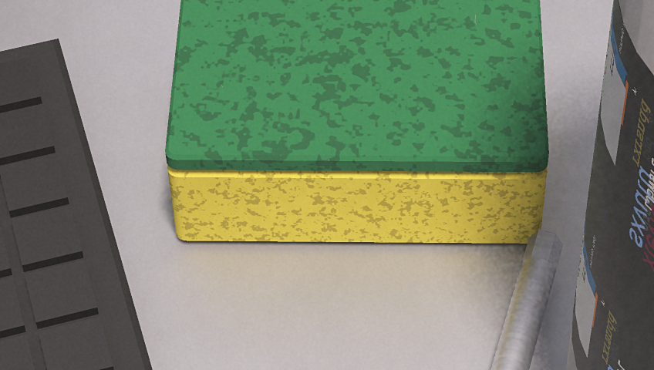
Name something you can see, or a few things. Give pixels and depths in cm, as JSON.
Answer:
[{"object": "sponge", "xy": [358, 121], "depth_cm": 50.9}]

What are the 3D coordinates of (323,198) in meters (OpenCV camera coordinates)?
(-0.001, 0.004, 0.513)

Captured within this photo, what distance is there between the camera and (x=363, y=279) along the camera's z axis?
52.2cm

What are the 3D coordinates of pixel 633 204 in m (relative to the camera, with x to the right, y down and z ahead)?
(0.061, 0.004, 0.387)

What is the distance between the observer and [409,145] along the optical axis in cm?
50.3

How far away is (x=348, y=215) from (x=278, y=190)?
0.021m

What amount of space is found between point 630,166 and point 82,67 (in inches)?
9.25

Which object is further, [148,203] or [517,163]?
[148,203]

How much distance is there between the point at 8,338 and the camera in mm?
496

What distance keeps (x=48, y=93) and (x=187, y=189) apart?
6.2 cm

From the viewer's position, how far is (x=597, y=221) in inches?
16.21

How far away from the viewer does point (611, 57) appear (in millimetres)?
382

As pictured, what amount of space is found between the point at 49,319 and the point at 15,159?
57 millimetres

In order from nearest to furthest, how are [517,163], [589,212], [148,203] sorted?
[589,212] → [517,163] → [148,203]

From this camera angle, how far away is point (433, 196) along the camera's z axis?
0.512 metres

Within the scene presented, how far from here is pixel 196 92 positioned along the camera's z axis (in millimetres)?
516

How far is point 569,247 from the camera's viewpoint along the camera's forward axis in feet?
1.730
